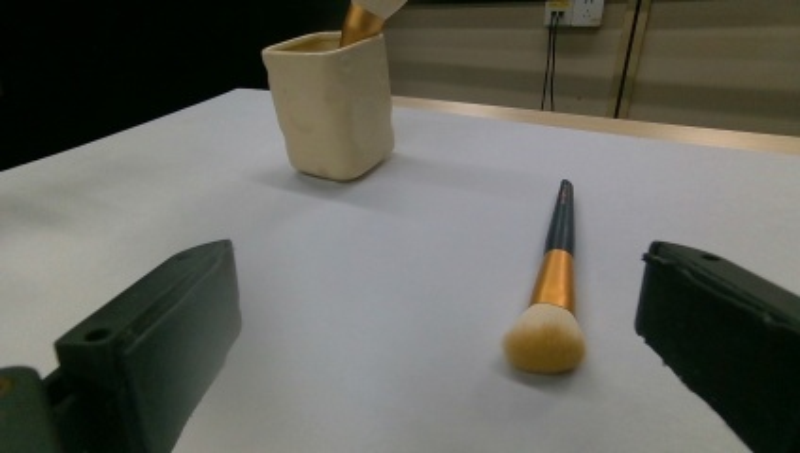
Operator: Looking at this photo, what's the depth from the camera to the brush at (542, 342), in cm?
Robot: 17.5
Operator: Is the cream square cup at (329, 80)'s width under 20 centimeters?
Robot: yes
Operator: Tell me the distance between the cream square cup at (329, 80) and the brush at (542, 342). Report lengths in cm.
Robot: 23.2
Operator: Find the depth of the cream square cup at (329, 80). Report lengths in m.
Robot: 0.303
